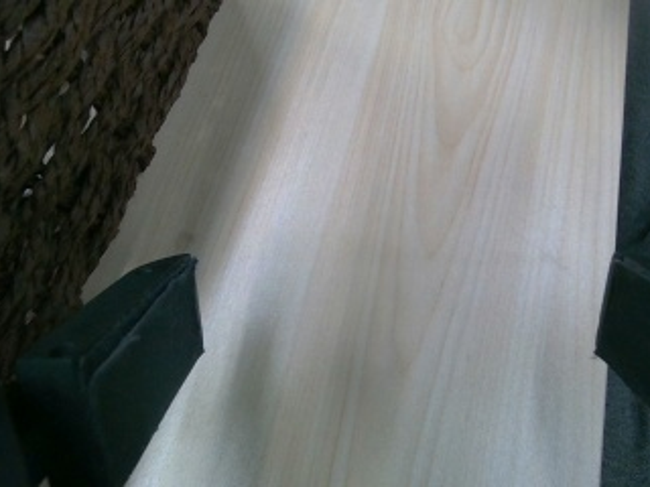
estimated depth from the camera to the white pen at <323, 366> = Can't see any white pen.
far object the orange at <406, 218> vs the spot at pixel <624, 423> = Not found.
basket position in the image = <35, 132>
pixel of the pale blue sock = Not in the image.
